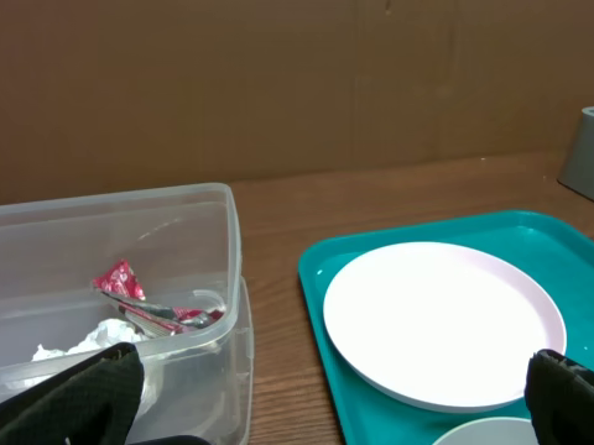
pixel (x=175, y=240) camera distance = 0.364 m.
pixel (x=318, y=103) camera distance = 0.573 m.
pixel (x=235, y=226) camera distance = 0.288 m.
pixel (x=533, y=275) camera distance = 0.371 m.
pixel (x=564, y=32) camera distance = 0.566 m.
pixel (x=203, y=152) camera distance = 0.590 m.
